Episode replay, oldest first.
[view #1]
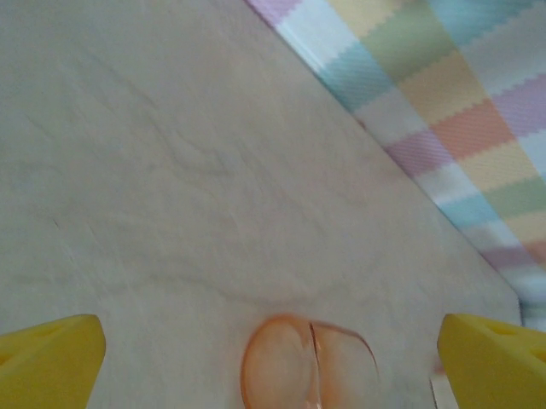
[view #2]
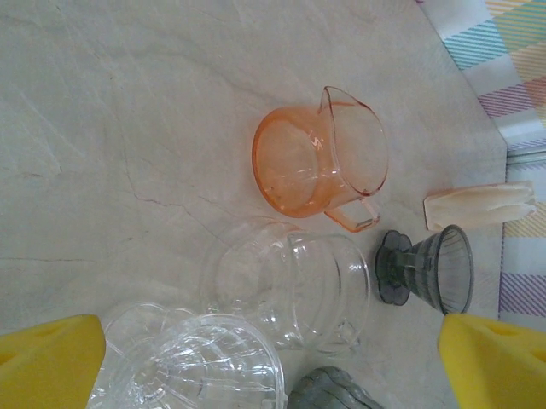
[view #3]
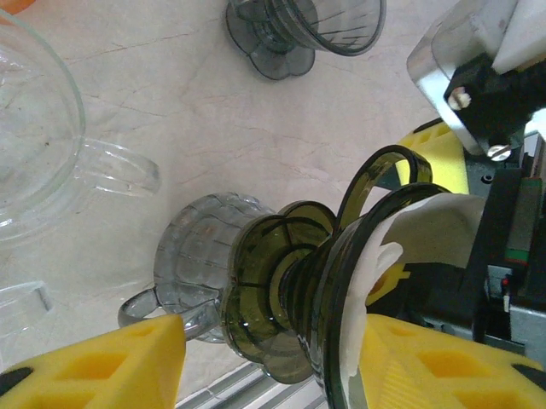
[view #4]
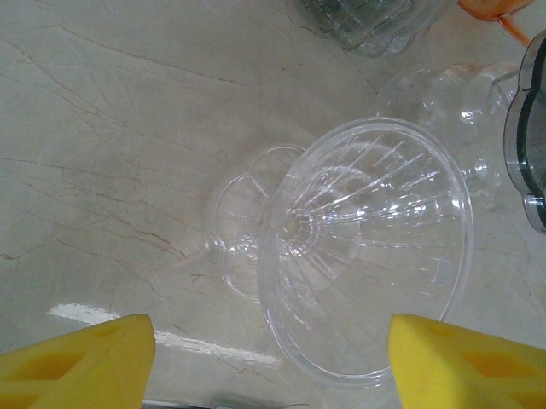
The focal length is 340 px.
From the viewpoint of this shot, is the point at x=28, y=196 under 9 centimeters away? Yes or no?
No
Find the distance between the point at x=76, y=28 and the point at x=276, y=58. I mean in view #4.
10.1 centimeters
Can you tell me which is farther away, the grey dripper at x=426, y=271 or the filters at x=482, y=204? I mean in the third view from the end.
The filters
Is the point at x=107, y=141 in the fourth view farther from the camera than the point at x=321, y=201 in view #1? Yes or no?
No
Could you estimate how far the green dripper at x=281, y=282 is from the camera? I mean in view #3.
16.8 centimeters
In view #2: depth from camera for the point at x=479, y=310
62.9 centimeters
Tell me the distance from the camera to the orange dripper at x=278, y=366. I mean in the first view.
32.0 centimeters
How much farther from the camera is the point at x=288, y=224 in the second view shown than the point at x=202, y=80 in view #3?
6.3 centimeters
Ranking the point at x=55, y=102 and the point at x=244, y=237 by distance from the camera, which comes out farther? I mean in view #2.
The point at x=244, y=237
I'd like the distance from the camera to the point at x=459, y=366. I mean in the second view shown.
8.4 centimeters
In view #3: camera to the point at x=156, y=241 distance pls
23.7 centimeters
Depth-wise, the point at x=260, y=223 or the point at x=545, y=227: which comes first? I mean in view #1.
The point at x=260, y=223
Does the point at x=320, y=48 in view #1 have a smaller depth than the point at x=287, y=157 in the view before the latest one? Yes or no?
No
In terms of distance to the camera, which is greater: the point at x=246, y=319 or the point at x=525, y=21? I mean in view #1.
The point at x=525, y=21
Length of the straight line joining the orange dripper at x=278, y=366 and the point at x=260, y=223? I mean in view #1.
14.1 centimeters
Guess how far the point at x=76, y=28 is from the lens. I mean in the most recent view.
15.0 centimeters
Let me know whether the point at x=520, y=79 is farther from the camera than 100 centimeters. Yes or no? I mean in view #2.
No
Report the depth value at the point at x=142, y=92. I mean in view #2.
23.8 centimeters
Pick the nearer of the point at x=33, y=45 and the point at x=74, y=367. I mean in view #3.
The point at x=74, y=367
